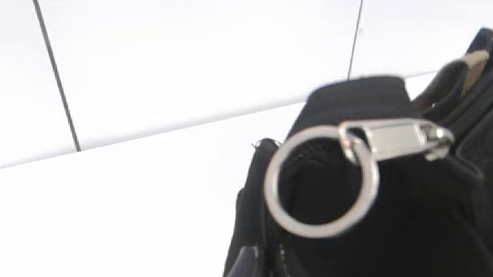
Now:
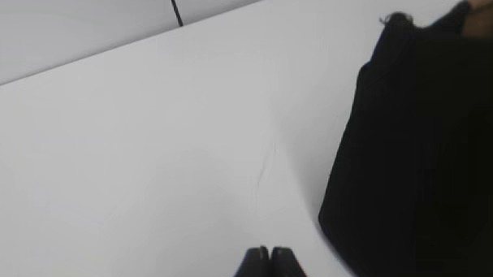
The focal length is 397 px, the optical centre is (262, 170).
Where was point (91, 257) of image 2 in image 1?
out of view
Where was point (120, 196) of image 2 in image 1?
out of view
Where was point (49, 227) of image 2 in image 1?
out of view
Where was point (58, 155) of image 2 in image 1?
out of view
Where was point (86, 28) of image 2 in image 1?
out of view
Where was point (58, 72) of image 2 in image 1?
out of view
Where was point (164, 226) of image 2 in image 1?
out of view
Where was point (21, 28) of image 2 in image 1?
out of view
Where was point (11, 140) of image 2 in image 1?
out of view
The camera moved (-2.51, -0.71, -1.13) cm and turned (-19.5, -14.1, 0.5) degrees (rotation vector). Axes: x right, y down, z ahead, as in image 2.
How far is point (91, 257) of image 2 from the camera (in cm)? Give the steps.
Match in image 1: out of view, so can't triangulate
Estimated depth ≈ 32.8 cm
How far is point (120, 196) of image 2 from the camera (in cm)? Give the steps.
Match in image 1: out of view, so can't triangulate
Estimated depth ≈ 35.9 cm
